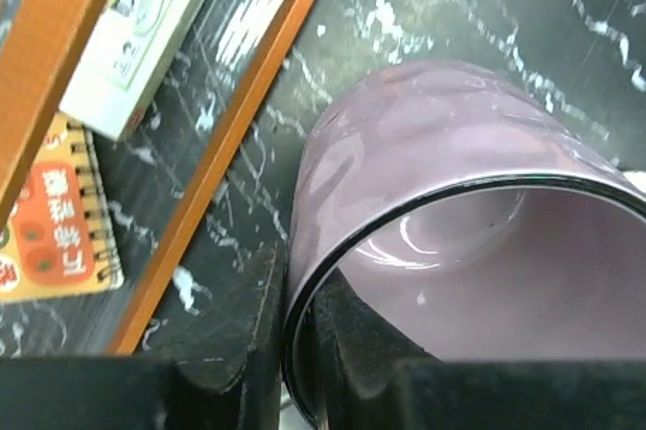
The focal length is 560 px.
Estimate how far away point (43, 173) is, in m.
0.307
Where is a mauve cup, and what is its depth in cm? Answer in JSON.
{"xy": [471, 219], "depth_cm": 17.7}
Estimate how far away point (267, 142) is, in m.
0.320
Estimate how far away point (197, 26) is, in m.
0.312
